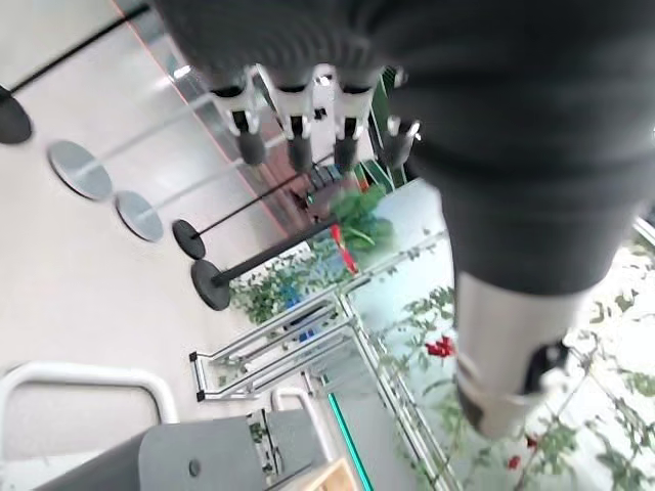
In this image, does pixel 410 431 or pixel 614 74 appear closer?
pixel 614 74

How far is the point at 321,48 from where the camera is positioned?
75 mm

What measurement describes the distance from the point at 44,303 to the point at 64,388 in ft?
0.879

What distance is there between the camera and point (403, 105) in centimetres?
6.9

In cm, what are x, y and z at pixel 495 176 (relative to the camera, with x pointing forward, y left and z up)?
(6.2, -3.1, 1.7)

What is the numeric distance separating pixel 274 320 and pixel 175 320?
1.408ft

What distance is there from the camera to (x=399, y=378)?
1312 mm

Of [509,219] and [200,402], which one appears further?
[200,402]

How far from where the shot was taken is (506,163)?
0.197ft

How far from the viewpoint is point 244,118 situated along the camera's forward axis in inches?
5.25

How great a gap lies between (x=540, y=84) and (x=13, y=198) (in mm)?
1422

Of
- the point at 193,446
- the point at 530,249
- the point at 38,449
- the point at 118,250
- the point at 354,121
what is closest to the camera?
the point at 530,249

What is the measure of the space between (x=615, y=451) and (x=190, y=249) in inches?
83.40

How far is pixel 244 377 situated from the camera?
1422mm

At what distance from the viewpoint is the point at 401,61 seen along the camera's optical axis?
6.3 centimetres

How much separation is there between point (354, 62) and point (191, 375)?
1433mm

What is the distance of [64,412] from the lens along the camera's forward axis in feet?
2.477

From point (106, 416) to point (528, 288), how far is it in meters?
1.076

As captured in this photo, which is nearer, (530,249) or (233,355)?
(530,249)

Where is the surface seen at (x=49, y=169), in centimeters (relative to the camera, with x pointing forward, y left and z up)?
(123.7, 110.0, 37.0)

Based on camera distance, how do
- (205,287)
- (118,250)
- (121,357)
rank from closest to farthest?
(121,357), (118,250), (205,287)

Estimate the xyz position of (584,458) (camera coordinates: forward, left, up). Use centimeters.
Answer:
(103.4, -80.0, -62.1)

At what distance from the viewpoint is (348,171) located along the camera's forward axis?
17.3 centimetres
